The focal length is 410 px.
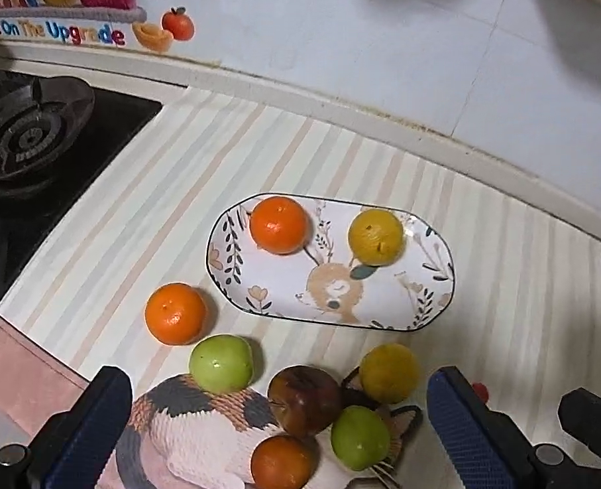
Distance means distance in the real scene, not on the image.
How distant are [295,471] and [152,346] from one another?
0.656 feet

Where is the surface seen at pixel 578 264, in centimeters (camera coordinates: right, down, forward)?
(41.8, 2.6, 50.6)

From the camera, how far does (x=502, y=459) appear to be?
71 mm

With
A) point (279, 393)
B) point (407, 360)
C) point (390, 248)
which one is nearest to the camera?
point (279, 393)

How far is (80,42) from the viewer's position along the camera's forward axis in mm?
652

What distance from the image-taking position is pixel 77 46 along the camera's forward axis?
26.08 inches

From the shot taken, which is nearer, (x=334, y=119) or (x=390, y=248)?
(x=390, y=248)

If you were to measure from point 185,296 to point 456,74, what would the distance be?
425 millimetres

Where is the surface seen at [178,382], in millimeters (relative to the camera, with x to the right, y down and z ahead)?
(-123, 140, 383)

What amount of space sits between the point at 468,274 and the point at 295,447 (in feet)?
0.990

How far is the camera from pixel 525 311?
457mm

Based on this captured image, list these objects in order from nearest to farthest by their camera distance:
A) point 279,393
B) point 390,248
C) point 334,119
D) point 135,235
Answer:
1. point 279,393
2. point 390,248
3. point 135,235
4. point 334,119

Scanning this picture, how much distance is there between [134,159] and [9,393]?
1.186 ft

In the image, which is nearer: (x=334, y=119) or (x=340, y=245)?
(x=340, y=245)

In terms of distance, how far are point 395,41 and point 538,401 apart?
473 millimetres

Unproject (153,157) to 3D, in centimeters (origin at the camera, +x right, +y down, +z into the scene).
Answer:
(-20.9, -12.6, 54.9)

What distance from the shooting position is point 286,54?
54.6 centimetres

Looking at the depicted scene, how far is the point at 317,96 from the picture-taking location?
0.582m

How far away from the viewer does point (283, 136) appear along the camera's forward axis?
587 mm

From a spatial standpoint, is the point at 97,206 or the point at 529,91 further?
the point at 97,206

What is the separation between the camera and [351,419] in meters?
0.335

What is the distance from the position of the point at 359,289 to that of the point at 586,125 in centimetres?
38.1

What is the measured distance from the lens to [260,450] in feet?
1.043
